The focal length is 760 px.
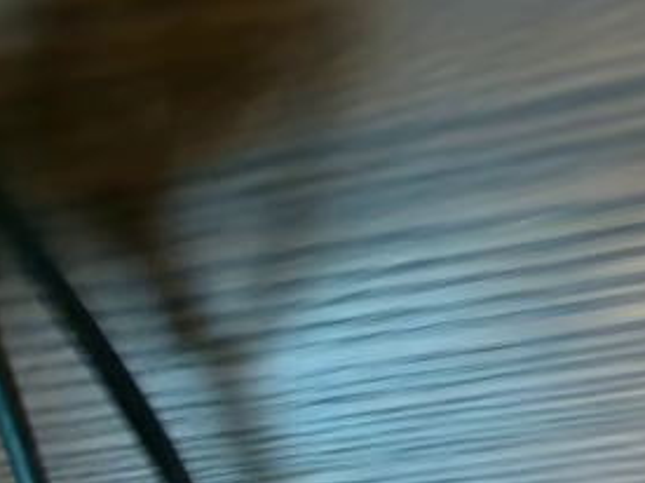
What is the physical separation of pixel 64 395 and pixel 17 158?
37 mm

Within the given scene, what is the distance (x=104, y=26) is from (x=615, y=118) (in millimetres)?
64

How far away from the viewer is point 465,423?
0.390 ft

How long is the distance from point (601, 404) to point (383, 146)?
0.177ft

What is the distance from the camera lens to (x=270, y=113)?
0.096 metres

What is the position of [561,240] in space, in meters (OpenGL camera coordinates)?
(0.032, 0.000, -0.107)

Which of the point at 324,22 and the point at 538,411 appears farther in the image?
the point at 538,411

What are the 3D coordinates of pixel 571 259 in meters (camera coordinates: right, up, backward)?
(0.033, -0.003, -0.108)

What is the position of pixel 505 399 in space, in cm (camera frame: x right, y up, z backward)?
(2.7, -2.4, -11.8)

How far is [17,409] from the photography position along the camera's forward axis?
0.363 feet

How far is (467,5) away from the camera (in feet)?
0.306

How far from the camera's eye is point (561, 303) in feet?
0.366

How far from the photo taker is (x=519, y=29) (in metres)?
0.095

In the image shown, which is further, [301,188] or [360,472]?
[360,472]

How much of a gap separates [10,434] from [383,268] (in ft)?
0.205

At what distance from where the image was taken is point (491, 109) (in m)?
0.099

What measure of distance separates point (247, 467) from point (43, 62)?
68 mm

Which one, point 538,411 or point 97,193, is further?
point 538,411

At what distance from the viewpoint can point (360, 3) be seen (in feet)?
0.301

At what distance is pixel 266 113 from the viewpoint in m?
0.096
